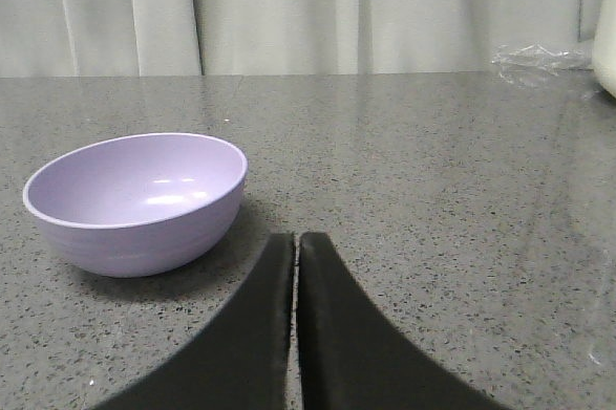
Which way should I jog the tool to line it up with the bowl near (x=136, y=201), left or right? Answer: left
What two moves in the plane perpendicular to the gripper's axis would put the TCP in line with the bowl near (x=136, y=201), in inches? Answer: left by 4.4 / down by 4.0
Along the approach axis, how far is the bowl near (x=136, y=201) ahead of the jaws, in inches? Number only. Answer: 9.2
